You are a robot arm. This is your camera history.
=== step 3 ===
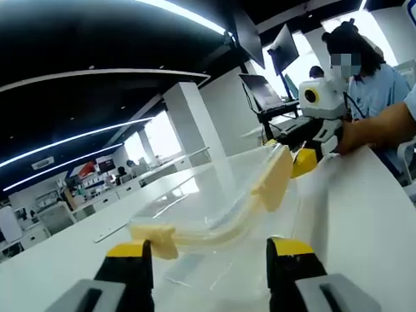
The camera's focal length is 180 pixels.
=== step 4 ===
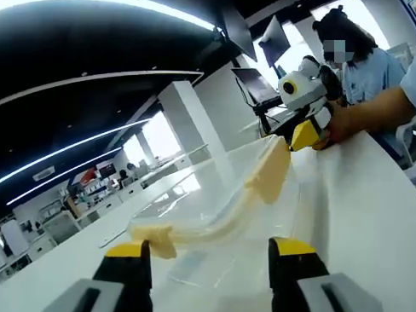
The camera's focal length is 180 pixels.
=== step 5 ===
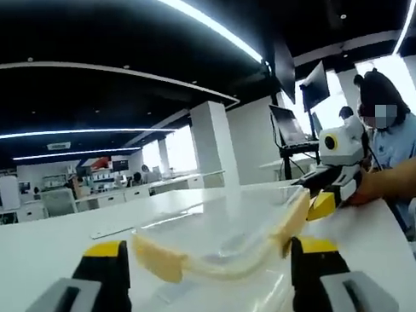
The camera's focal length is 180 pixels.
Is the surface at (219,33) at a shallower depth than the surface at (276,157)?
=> Yes.
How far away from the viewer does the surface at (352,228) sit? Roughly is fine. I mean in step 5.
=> Approx. 0.2 m.
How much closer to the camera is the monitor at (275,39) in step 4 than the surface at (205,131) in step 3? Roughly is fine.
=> 3.3 m.
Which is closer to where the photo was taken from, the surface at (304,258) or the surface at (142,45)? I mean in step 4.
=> The surface at (304,258).
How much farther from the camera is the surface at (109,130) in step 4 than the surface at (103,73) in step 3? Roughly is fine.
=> 2.6 m.
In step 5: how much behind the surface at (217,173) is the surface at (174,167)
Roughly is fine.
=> Approx. 2.2 m.
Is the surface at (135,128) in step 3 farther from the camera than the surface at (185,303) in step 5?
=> Yes.
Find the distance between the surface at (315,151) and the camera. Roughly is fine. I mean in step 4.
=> Approx. 0.3 m.
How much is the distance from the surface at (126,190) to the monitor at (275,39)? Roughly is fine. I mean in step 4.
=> Approx. 2.6 m.
